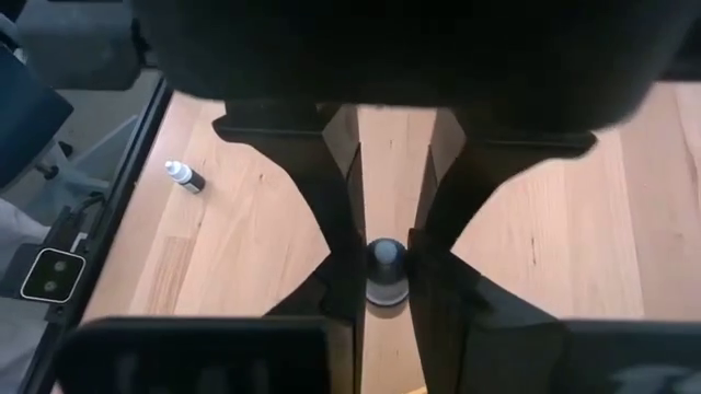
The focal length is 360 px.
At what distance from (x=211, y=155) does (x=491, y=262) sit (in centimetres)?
29.4

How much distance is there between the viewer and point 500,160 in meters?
0.08

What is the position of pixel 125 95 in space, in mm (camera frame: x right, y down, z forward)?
(-1048, -468, 1661)

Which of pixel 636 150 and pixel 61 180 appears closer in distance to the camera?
pixel 636 150

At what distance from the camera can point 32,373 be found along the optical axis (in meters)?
0.31

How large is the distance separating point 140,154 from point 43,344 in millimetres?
202

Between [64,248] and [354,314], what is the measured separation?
0.37 meters

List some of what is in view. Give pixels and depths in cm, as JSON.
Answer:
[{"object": "cap", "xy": [382, 254], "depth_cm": 10.2}]

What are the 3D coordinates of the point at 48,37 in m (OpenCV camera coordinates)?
(-0.067, -0.035, 0.079)

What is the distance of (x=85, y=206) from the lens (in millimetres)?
357

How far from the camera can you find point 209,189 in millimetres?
365

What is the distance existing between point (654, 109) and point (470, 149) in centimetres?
34.5

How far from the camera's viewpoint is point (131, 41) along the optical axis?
0.257 feet

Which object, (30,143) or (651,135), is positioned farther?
(30,143)

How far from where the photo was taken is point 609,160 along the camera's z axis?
1.002ft

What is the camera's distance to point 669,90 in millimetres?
320

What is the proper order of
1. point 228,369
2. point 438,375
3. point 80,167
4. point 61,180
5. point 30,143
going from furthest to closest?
point 80,167
point 61,180
point 30,143
point 438,375
point 228,369

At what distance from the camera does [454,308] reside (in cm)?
6.7
